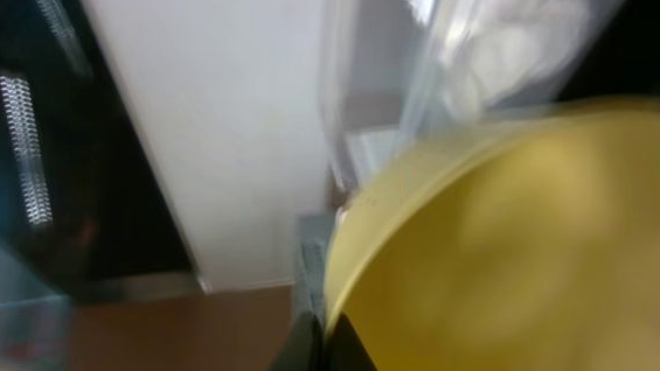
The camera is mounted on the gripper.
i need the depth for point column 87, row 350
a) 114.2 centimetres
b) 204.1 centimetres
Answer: a
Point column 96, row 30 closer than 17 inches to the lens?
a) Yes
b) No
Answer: b
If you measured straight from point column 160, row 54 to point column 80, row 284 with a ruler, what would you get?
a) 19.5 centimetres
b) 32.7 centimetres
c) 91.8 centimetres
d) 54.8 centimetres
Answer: c
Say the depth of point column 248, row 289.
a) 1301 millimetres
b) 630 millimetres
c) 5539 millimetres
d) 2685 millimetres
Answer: a
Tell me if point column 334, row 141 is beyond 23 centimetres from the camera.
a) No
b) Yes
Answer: b
